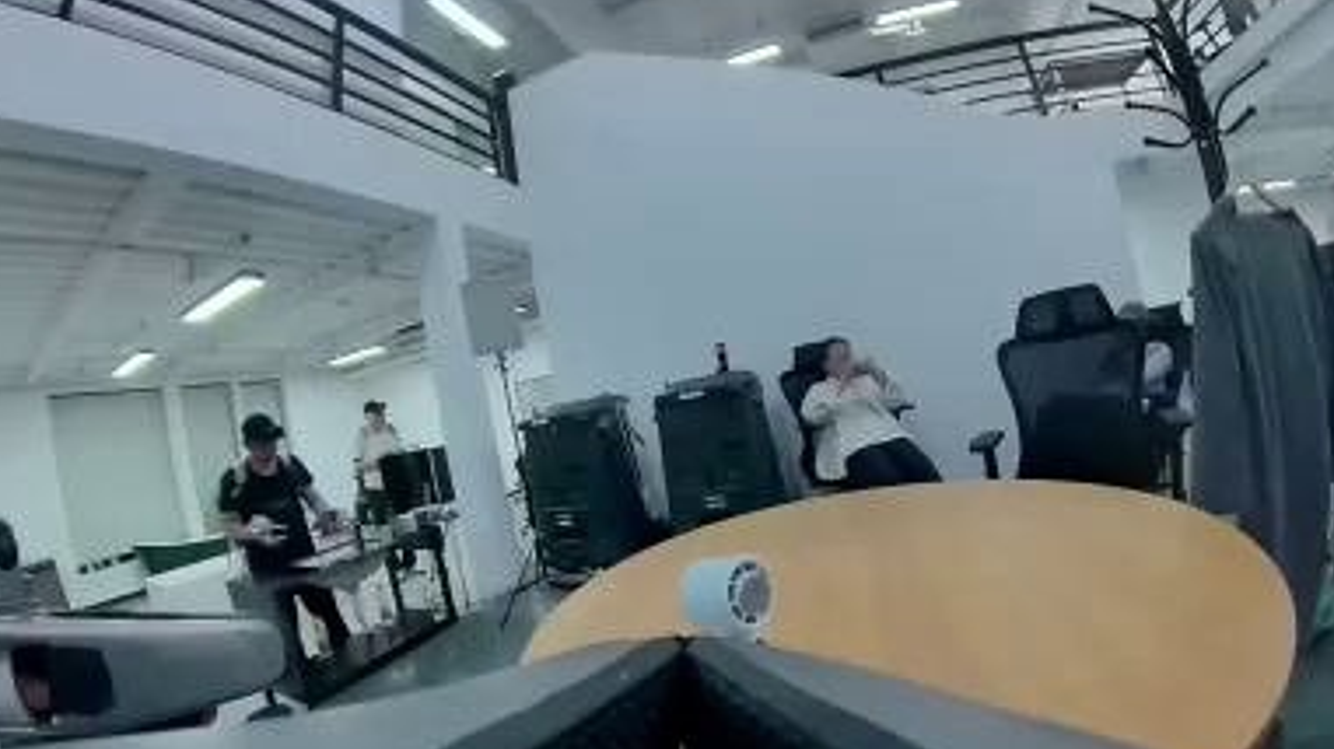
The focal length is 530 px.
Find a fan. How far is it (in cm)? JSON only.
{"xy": [726, 596], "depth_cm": 32.6}
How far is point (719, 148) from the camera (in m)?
2.716
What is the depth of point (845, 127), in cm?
252.0
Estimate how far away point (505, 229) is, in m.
2.999
